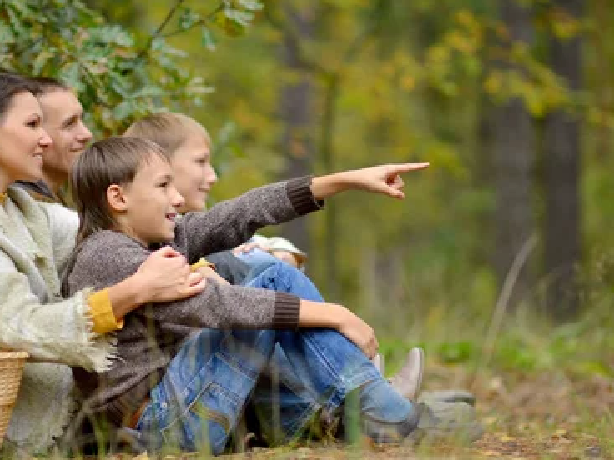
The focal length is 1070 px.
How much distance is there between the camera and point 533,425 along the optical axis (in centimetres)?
432

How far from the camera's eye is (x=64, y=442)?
3.47 m

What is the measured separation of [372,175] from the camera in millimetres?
3626

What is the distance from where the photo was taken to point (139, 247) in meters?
3.42

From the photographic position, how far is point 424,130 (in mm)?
15977

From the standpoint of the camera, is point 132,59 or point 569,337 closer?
point 132,59

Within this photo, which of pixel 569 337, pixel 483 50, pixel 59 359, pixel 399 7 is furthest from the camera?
pixel 399 7

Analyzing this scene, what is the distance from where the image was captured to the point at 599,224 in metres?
16.3

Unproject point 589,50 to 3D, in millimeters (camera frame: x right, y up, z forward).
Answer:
(4034, 2560, 15406)

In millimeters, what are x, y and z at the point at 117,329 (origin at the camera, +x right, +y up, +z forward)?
(-581, -305, 3267)

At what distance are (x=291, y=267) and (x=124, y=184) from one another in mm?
637

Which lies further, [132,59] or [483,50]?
[483,50]

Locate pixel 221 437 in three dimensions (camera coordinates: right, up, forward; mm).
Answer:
(-274, -662, 3402)

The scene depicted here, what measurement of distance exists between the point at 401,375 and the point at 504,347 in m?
2.57

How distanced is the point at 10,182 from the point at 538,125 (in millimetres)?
8347

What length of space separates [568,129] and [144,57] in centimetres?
618

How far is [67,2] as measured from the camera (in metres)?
4.41

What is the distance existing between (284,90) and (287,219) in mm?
6245

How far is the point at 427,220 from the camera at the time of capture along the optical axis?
19371 mm

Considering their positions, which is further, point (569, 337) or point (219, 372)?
point (569, 337)

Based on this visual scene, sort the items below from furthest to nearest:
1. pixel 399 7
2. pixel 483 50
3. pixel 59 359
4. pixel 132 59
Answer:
1. pixel 399 7
2. pixel 483 50
3. pixel 132 59
4. pixel 59 359

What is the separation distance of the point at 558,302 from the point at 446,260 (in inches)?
258

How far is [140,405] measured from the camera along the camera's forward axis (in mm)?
3455
